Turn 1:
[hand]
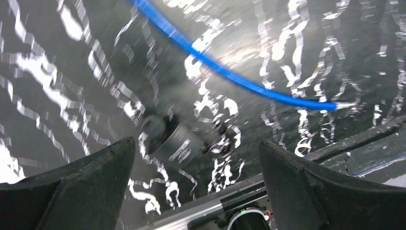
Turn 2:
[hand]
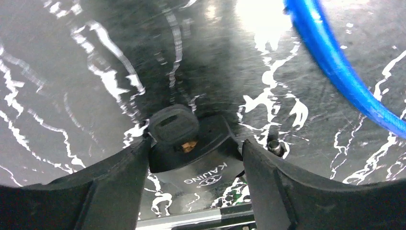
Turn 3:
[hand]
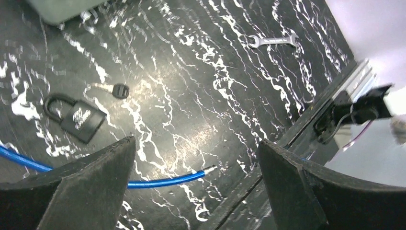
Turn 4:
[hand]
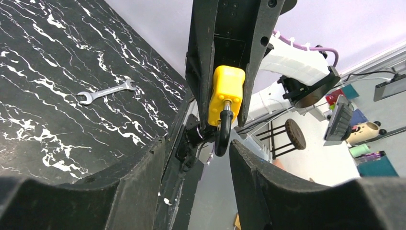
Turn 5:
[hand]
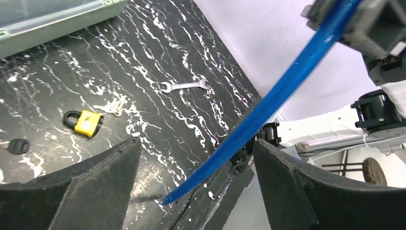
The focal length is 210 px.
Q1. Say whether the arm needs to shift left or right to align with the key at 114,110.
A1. Left, judging by the image.

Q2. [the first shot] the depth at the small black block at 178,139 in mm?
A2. Maybe 251 mm.

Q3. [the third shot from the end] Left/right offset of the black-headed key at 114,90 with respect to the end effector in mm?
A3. Just about 148 mm to the left.

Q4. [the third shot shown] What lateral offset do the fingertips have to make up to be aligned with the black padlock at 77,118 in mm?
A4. 187 mm to the left, more or less.

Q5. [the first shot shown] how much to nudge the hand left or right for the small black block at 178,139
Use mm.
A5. Approximately 22 mm to the left.

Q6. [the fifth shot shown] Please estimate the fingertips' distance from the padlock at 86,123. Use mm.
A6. I'd put it at 344 mm.

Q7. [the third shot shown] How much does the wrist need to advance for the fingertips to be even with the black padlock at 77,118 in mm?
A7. 121 mm ahead.

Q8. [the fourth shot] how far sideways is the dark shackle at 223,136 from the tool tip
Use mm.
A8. 19 mm to the right, more or less.

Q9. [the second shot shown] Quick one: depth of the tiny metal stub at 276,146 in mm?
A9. It's roughly 163 mm from the lens.

